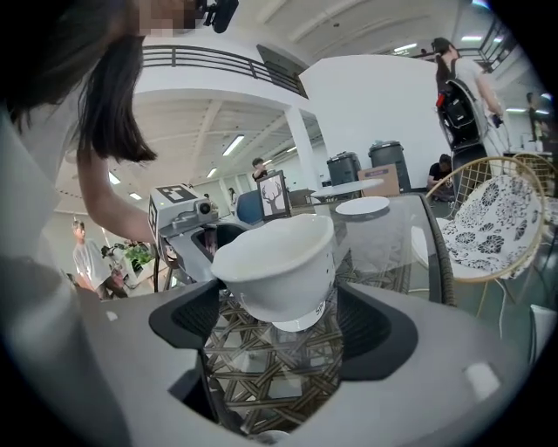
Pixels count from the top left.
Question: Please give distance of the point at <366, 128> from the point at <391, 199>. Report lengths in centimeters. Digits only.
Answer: 286.8

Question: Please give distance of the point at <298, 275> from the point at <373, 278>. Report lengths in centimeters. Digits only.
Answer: 12.7

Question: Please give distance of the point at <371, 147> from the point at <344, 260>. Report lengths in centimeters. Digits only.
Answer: 252.4

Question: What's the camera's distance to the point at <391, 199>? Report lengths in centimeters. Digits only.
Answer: 31.9

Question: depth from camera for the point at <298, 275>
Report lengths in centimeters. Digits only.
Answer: 6.9

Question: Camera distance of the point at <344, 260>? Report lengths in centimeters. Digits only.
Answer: 18.1

